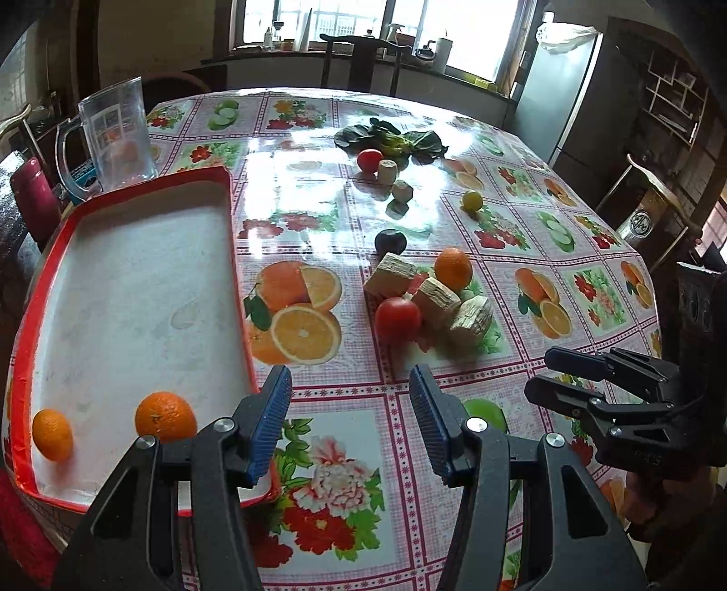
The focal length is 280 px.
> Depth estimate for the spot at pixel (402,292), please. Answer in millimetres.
194
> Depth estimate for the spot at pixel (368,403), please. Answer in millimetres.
162
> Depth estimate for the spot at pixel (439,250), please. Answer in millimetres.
260
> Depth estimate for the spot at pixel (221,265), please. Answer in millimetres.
208
